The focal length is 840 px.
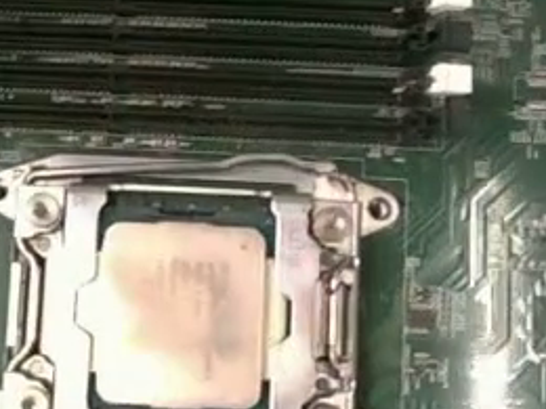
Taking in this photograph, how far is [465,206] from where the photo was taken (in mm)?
214

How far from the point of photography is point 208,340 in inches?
7.66

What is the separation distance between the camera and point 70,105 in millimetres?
202

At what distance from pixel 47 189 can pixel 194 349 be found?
5.2 cm

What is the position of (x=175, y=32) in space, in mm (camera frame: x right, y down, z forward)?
(-24, -43, 207)

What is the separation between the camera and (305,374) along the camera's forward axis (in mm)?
197

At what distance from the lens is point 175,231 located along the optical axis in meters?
0.196

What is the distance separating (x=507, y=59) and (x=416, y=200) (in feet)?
0.141

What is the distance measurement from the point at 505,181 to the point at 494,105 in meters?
0.019

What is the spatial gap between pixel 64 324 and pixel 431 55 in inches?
4.23

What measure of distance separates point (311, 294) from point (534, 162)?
0.216 feet

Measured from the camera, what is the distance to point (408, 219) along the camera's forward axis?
0.212 meters

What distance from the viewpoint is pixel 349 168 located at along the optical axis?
0.211 m

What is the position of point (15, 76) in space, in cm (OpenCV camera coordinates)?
(-6.4, -3.2, 20.2)

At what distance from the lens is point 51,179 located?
20.0cm

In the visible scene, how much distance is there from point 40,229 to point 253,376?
6.1 cm

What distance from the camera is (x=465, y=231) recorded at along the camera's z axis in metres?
0.213

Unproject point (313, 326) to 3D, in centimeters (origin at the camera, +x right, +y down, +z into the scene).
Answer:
(0.9, 2.8, 19.9)
